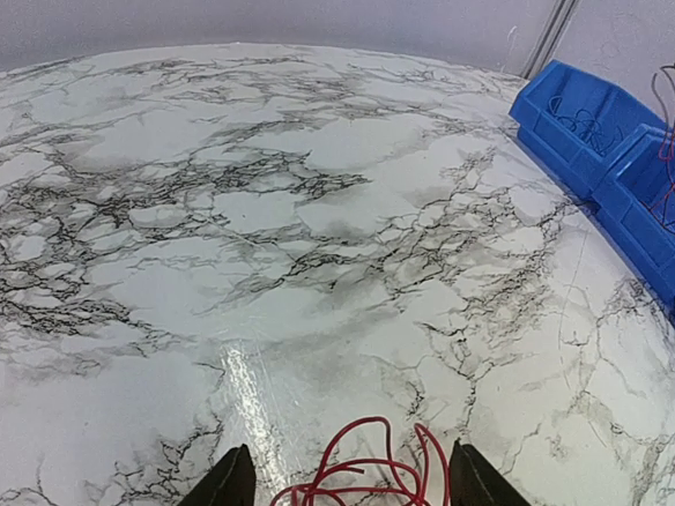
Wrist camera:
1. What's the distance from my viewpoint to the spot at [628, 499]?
Roughly 16.2 centimeters.
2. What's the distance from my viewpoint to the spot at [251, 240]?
Roughly 24.0 centimeters.
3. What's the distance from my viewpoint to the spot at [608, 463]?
Roughly 17.8 centimeters.
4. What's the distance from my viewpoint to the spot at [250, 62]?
Roughly 42.8 centimeters.
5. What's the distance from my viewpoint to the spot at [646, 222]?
Roughly 30.1 centimeters.
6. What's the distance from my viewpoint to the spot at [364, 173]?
Roughly 31.5 centimeters.
